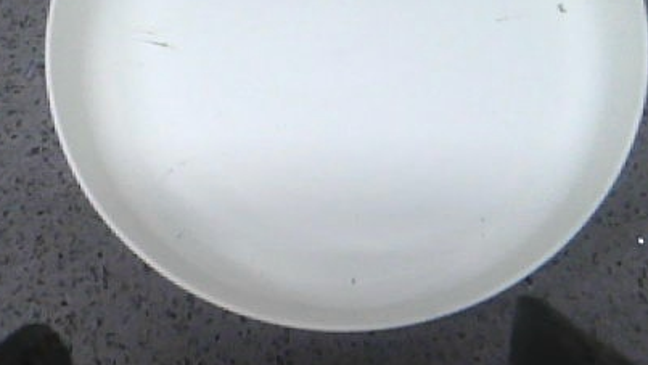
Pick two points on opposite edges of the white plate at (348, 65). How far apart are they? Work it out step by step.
Real size ~ 17.9 cm
Edge pixels: (49, 86), (645, 86)
Apparent size = 645 - 49 = 596 px
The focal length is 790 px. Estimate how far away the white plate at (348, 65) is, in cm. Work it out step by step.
Distance = focal length * real size / apparent size = 790 * 17.9 / 596 = 23.7 cm
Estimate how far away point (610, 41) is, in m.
0.246
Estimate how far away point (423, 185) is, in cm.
24.5
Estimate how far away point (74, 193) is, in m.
0.254
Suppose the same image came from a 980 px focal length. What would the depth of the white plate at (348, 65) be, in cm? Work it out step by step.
Distance = focal length * real size / apparent size = 980 * 17.9 / 596 = 29.4 cm
